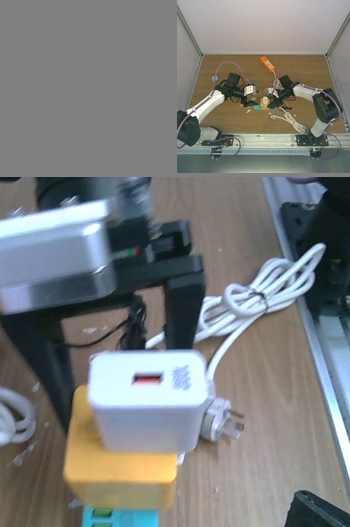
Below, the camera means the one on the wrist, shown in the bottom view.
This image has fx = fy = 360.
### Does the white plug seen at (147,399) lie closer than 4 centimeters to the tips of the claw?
No.

